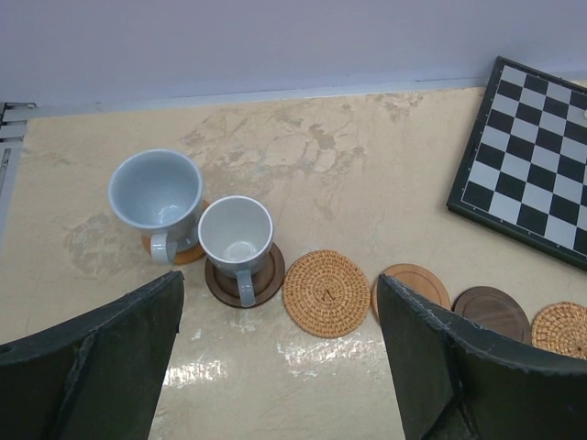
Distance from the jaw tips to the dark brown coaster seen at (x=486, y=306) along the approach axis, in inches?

approximately 4.5 in

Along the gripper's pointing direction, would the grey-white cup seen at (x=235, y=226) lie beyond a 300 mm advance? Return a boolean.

false

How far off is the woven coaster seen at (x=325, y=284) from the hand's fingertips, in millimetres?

approximately 261 mm

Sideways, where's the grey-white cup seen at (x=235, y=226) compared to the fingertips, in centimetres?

5.7 cm left

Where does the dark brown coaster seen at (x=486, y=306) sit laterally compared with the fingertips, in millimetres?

222 mm right

